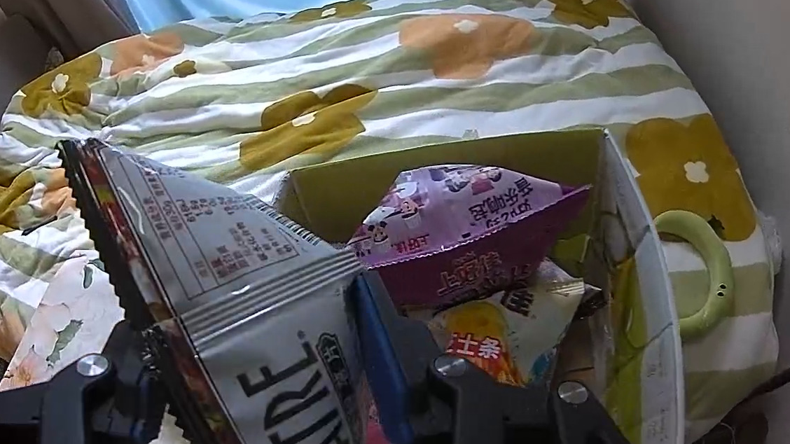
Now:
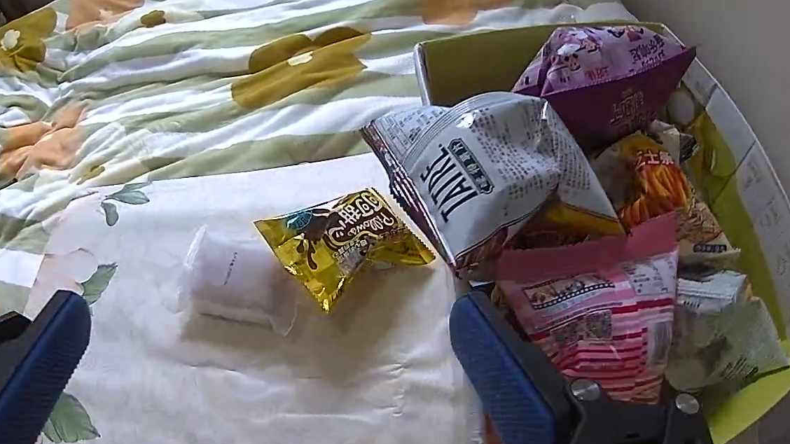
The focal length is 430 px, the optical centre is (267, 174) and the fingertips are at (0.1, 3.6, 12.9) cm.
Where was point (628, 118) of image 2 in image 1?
[472, 282]
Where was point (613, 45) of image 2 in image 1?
[443, 204]
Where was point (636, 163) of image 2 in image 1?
[446, 347]
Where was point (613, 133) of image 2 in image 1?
[447, 300]
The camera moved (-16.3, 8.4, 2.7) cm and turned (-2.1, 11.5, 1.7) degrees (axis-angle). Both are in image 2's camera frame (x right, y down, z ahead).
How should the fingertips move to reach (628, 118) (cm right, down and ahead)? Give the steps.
In image 1: (472, 282)
Lens distortion: too large to triangulate
Depth: about 19.6 cm
Right of the camera: about 22.6 cm
Down from the camera: about -3.6 cm
From the fingertips = (right, down, depth) - fingertips = (22.6, -3.6, 19.6) - (0.1, 3.6, 12.9) = (22.5, -7.2, 6.7) cm
Would the fingertips close on that exact spot? no
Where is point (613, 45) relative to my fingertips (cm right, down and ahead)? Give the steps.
In image 1: (443, 204)
Lens distortion: too large to triangulate
Depth: about 18.5 cm
Right of the camera: about 20.6 cm
Down from the camera: about -7.7 cm
From the fingertips = (right, down, depth) - fingertips = (20.6, -7.7, 18.5) - (0.1, 3.6, 12.9) = (20.5, -11.3, 5.6) cm
Would the fingertips close on that exact spot? no
